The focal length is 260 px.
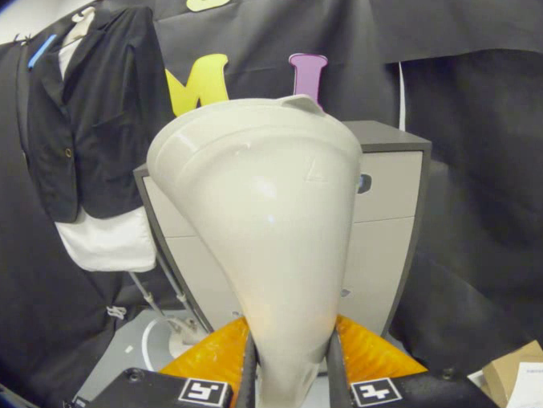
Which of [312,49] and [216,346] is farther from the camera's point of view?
[312,49]

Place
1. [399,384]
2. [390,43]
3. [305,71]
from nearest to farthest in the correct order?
[399,384]
[390,43]
[305,71]

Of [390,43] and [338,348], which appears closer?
[338,348]

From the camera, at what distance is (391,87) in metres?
0.851

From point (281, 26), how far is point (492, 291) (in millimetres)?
1307

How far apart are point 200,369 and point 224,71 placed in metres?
0.985

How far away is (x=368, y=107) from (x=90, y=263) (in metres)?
1.137

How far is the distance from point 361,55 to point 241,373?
1.116m

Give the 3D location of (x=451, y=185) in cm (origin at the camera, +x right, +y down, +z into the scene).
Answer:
(60.5, -8.0, 74.3)

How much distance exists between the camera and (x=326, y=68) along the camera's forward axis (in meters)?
0.883

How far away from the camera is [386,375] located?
6.7 cm

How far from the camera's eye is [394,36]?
662 millimetres

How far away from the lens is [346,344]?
0.319ft

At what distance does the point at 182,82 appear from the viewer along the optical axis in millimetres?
820

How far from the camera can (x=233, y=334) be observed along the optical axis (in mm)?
112

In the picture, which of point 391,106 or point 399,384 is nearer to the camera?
point 399,384

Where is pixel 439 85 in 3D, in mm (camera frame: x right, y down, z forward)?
(526, -456, 643)

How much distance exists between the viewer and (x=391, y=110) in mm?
897

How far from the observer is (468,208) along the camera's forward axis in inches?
26.74

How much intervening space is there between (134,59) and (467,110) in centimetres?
87.0

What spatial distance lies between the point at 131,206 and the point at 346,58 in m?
0.955

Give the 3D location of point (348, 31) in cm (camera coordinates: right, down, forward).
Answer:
(27.9, -79.8, 79.9)

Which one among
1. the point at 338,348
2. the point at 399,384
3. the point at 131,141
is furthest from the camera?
the point at 131,141
